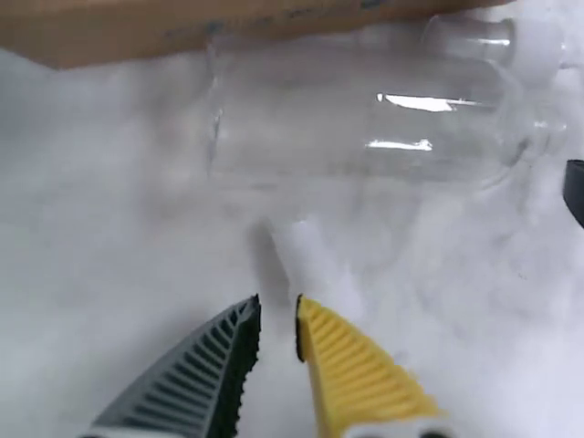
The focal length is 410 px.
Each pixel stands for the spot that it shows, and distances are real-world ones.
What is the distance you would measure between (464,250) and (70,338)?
0.160 meters

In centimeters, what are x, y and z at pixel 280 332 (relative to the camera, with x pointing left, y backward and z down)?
(0.5, -16.9, 4.6)

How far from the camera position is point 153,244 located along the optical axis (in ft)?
0.506

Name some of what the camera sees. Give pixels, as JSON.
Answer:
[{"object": "box", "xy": [182, 28]}, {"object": "clear bottle", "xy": [366, 128]}]

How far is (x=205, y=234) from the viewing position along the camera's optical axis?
0.157 metres

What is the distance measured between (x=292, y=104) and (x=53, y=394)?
0.468ft

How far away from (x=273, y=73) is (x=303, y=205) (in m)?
0.050

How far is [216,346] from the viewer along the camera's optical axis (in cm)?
10.0

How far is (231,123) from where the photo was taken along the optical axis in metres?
0.147

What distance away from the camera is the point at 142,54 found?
0.137m

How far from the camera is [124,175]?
0.486 ft

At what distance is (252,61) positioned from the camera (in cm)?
14.7

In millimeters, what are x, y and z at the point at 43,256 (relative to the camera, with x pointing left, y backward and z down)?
(88, -146, 13)

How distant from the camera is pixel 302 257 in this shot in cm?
16.2

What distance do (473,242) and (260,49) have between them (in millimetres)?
116
